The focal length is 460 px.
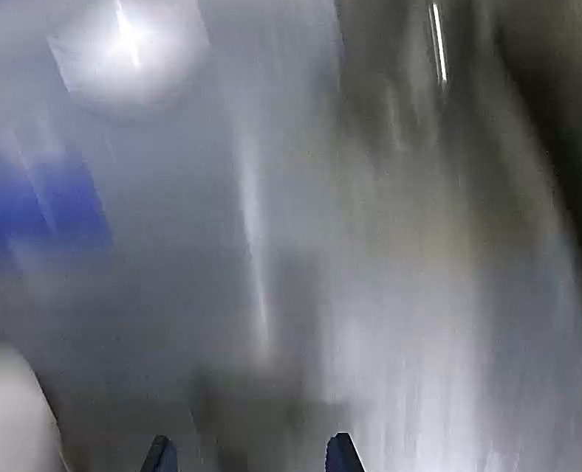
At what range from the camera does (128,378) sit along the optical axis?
211 millimetres

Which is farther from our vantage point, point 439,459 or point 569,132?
point 569,132

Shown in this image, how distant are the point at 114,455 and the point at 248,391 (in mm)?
74

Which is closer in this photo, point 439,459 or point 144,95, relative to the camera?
point 439,459

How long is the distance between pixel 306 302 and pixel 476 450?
115 millimetres

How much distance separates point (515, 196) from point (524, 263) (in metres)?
0.051

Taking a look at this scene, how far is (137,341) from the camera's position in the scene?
0.223 meters

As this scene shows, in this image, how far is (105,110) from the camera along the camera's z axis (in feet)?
1.080

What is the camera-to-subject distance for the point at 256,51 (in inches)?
13.72

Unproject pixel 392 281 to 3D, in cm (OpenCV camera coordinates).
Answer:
(5.4, 2.3, 23.9)

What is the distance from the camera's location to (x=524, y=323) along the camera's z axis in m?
0.227

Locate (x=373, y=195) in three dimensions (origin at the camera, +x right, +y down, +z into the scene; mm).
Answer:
(49, -25, 271)

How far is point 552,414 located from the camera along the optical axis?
0.201 meters

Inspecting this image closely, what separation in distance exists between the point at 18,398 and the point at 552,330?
298 millimetres

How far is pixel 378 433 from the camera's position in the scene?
0.649 ft

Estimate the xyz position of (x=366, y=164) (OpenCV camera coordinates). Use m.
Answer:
(0.048, -0.046, 0.284)

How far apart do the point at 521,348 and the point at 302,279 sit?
0.414 feet

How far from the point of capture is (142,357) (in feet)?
0.714

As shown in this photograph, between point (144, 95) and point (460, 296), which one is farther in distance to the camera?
point (144, 95)

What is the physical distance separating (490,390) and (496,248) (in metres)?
0.085

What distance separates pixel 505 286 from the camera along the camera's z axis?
0.785ft
